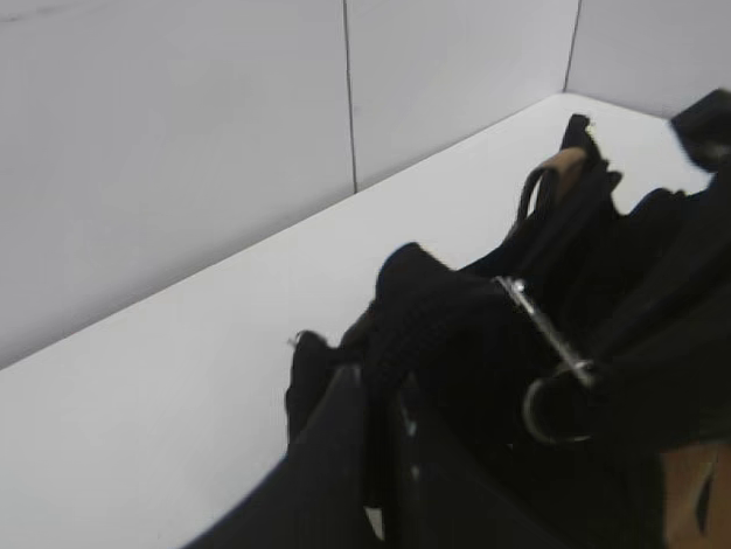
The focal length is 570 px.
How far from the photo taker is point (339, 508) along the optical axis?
0.234 feet

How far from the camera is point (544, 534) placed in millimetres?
67

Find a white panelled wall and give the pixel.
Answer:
(224,136)

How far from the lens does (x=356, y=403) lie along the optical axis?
0.099 metres

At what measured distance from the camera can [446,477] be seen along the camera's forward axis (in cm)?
7.8

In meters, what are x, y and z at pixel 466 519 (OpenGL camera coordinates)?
(0.012, -0.029, -0.069)

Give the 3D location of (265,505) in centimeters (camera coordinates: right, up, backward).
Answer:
(-1.2, -2.8, -7.2)

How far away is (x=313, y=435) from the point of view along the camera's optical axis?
0.089m

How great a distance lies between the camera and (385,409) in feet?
0.327

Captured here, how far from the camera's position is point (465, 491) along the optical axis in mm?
75

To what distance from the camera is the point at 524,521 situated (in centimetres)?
6.9
